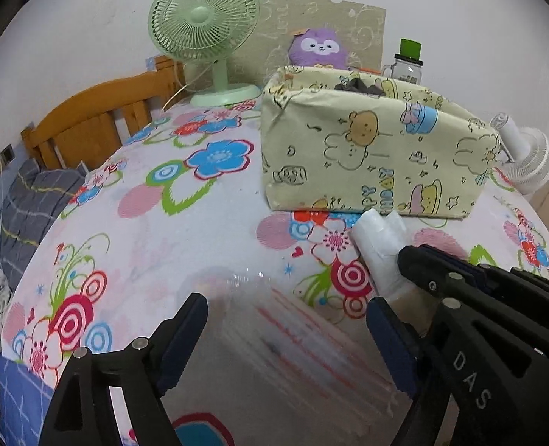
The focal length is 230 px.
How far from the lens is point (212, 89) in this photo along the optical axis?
495 millimetres

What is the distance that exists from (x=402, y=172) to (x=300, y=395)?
15.8cm

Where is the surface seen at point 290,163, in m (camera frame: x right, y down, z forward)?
(0.010, -0.039, 0.151)

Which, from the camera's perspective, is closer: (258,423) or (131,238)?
(258,423)

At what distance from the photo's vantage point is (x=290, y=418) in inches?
3.33

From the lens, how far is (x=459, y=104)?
515 millimetres

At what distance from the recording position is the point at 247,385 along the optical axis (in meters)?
0.099

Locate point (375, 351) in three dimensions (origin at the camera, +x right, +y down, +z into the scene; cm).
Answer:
(5.6, 7.2, 10.7)

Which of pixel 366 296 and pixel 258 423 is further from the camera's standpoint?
pixel 366 296

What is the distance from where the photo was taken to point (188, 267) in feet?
0.509

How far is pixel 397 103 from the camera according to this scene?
0.115 m

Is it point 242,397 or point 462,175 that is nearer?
point 242,397

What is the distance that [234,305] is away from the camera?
133 millimetres

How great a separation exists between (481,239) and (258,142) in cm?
28.3

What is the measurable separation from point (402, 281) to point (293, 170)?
0.327ft

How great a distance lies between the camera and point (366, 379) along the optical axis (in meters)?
0.096

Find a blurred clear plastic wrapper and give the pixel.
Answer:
(302, 348)

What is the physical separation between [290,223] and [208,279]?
0.076m
